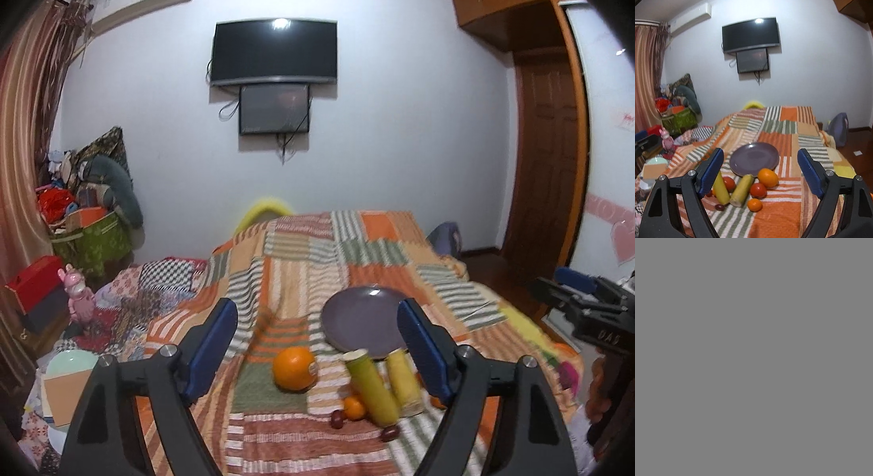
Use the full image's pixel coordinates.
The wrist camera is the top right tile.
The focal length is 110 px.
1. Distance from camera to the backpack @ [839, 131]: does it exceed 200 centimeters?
no
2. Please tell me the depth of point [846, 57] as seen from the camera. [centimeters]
102.1 centimeters
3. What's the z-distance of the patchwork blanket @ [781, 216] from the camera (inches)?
7.5 inches
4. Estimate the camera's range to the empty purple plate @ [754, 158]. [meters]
0.428 meters
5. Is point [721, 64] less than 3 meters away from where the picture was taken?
yes
